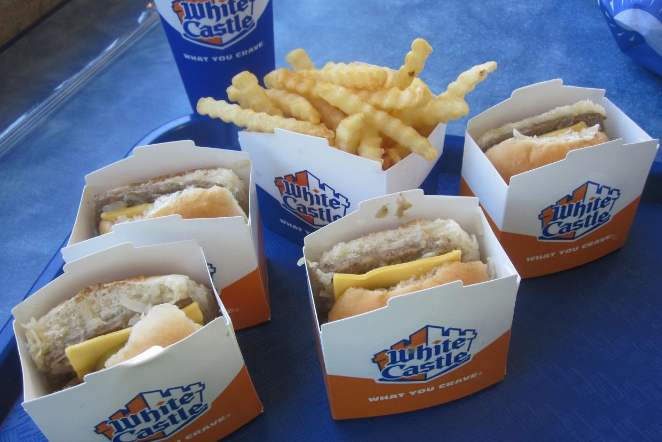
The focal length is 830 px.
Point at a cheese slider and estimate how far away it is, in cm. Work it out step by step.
Position in the image: (112, 323)
Edge pixels: (30, 354), (212, 293)
Size in the image = √((212 - 30)² + (354 - 293)²) = 192 px
Actual size ≈ 6.8 cm
Distance from the camera = focal length · actual size / size in the image = 830 · 6.8 / 192 = 29.4 cm
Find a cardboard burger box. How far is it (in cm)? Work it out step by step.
Position in the image: (416, 321)
Edge pixels: (373, 414), (472, 199)
Size in the image = √((472 - 373)² + (414 - 199)²) = 237 px
Actual size ≈ 8.4 cm
Distance from the camera = focal length · actual size / size in the image = 830 · 8.4 / 237 = 29.4 cm
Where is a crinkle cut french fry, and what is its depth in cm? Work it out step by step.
Position in the image: (258, 119)
Edge pixels: (197, 106), (332, 135)
Size in the image = √((332 - 197)² + (135 - 106)²) = 138 px
Actual size ≈ 5.7 cm
Distance from the camera = focal length · actual size / size in the image = 830 · 5.7 / 138 = 34.3 cm
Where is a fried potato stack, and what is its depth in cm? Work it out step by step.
Position in the image: (351, 104)
Edge pixels: (200, 102), (467, 104)
Size in the image = √((467 - 200)² + (104 - 102)²) = 267 px
Actual size ≈ 10.9 cm
Distance from the camera = focal length · actual size / size in the image = 830 · 10.9 / 267 = 33.9 cm
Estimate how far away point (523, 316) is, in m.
0.345
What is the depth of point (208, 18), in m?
0.395
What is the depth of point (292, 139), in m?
0.340
